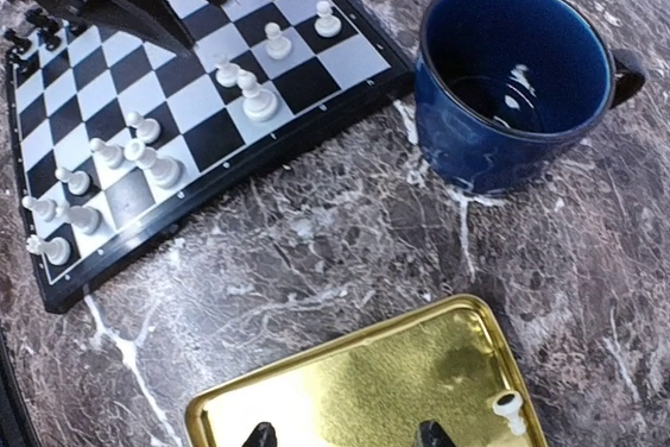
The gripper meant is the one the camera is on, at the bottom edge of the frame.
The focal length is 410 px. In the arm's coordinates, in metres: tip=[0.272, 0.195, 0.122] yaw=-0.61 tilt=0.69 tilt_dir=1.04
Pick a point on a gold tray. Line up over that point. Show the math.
Gold tray: at (347, 402)
Spot straight below the gripper: (362, 386)
Offset right in the picture ≈ -0.007 m
Offset up in the picture ≈ -0.009 m
Picture right, in the arm's axes = (cos(yaw), sin(yaw)) = (cos(-0.61), sin(-0.61)) = (0.820, -0.573)
Picture up, in the arm's axes = (-sin(yaw), cos(yaw)) = (0.573, 0.820)
Move = offset right × picture right + offset up × picture up = -0.007 × (0.820, -0.573) + (-0.009) × (0.573, 0.820) = (-0.011, -0.003) m
Target = tip + move = (0.272, 0.195) + (-0.011, -0.003) = (0.261, 0.192) m
Distance to move = √((-0.011)² + (-0.003)²) = 0.011 m
Lined up before moving (within 0.02 m)? 0.011 < 0.02, so yes
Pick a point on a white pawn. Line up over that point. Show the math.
White pawn: at (149, 128)
Spot straight below the gripper: (362, 386)
Offset right in the picture ≈ -0.126 m
Offset up in the picture ≈ 0.146 m
Picture right, in the arm's axes = (cos(yaw), sin(yaw)) = (cos(-0.61), sin(-0.61)) = (0.820, -0.573)
Picture up, in the arm's axes = (-sin(yaw), cos(yaw)) = (0.573, 0.820)
Move = offset right × picture right + offset up × picture up = -0.126 × (0.820, -0.573) + 0.146 × (0.573, 0.820) = (-0.020, 0.192) m
Target = tip + move = (0.272, 0.195) + (-0.020, 0.192) = (0.252, 0.387) m
Distance to move = √((-0.020)² + 0.192²) = 0.193 m
Lined up before moving (within 0.02 m)? 0.193 ≥ 0.02, so no
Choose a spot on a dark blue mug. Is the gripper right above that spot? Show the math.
Dark blue mug: at (516, 77)
Spot straight below the gripper: (362, 386)
Offset right in the picture ≈ 0.096 m
Offset up in the picture ≈ 0.167 m
Picture right, in the arm's axes = (cos(yaw), sin(yaw)) = (cos(-0.61), sin(-0.61)) = (0.820, -0.573)
Picture up, in the arm's axes = (-sin(yaw), cos(yaw)) = (0.573, 0.820)
Move = offset right × picture right + offset up × picture up = 0.096 × (0.820, -0.573) + 0.167 × (0.573, 0.820) = (0.174, 0.082) m
Target = tip + move = (0.272, 0.195) + (0.174, 0.082) = (0.446, 0.277) m
Distance to move = √(0.174² + 0.082²) = 0.192 m
Lined up (within 0.02 m)? 0.192 ≥ 0.02, so no
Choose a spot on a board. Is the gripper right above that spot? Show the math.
Board: at (73, 95)
Spot straight below the gripper: (362, 386)
Offset right in the picture ≈ -0.212 m
Offset up in the picture ≈ 0.191 m
Picture right, in the arm's axes = (cos(yaw), sin(yaw)) = (cos(-0.61), sin(-0.61)) = (0.820, -0.573)
Picture up, in the arm's axes = (-sin(yaw), cos(yaw)) = (0.573, 0.820)
Move = offset right × picture right + offset up × picture up = -0.212 × (0.820, -0.573) + 0.191 × (0.573, 0.820) = (-0.064, 0.278) m
Target = tip + move = (0.272, 0.195) + (-0.064, 0.278) = (0.208, 0.473) m
Distance to move = √((-0.064)² + 0.278²) = 0.285 m
Lined up (within 0.02 m)? 0.285 ≥ 0.02, so no
